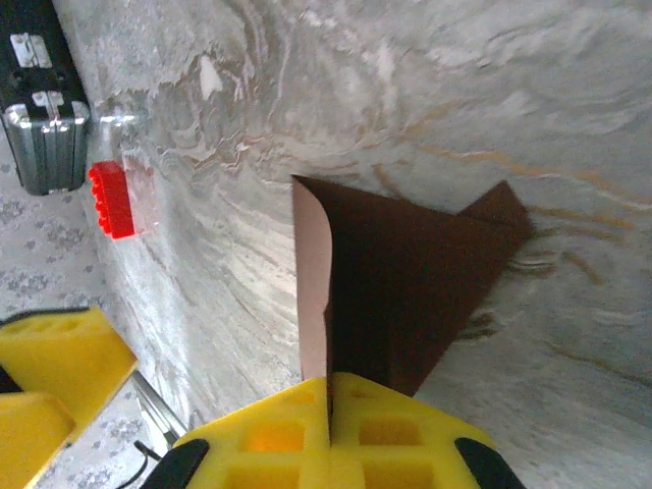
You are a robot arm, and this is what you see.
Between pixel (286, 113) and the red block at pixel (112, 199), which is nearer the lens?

pixel (286, 113)

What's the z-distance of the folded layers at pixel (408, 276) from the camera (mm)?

~105 mm

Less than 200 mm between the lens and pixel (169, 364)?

no

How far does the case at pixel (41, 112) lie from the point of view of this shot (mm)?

~354 mm

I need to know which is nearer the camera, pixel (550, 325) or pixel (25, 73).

pixel (550, 325)

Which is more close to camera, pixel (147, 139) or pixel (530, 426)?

pixel (530, 426)

